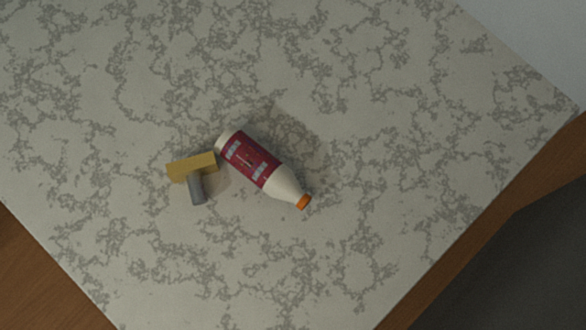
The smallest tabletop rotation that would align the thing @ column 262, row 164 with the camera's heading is 50 degrees.
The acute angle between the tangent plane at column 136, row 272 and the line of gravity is 90 degrees.
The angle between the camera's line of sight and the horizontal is 76 degrees.
